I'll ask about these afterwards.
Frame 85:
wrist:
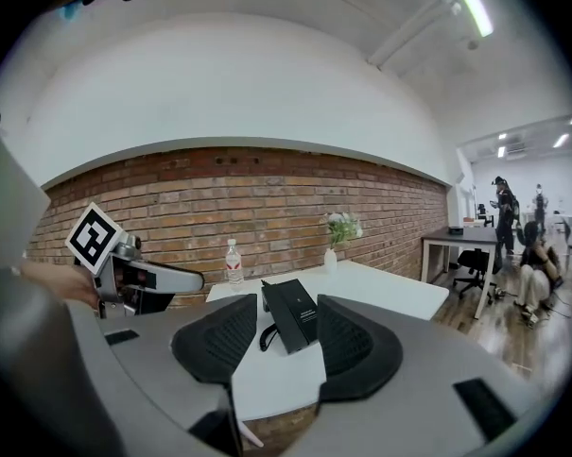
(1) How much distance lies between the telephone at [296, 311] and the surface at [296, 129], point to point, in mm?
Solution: 780 mm
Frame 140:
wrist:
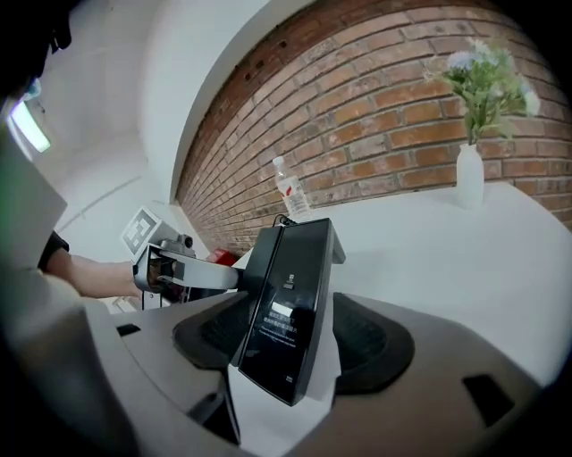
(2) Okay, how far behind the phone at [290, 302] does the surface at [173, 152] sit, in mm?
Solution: 627 mm
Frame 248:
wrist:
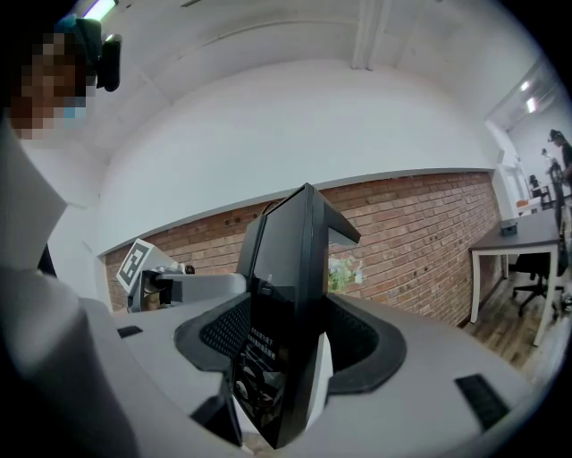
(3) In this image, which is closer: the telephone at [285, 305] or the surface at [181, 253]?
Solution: the telephone at [285, 305]
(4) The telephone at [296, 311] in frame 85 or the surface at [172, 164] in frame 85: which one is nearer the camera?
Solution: the telephone at [296, 311] in frame 85
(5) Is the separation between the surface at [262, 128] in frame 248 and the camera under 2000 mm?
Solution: yes
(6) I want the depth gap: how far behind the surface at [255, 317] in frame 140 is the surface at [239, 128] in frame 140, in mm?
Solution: 399 mm
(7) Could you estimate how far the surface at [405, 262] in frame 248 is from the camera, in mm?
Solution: 680 mm
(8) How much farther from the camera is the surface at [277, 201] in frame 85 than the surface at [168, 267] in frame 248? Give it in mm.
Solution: 622 mm
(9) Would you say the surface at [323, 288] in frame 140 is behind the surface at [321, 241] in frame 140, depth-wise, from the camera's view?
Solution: no
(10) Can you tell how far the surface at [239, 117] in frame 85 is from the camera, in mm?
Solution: 552 mm
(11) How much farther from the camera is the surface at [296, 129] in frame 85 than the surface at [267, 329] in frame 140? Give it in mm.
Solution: 521 mm
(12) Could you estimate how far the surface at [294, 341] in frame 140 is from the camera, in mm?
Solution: 98 mm
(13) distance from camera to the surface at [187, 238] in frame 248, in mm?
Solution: 853 mm
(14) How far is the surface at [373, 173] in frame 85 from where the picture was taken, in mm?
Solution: 991 mm
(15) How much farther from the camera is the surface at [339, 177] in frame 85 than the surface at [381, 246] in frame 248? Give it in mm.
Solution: 170 mm
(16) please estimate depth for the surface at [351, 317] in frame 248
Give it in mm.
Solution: 70 mm
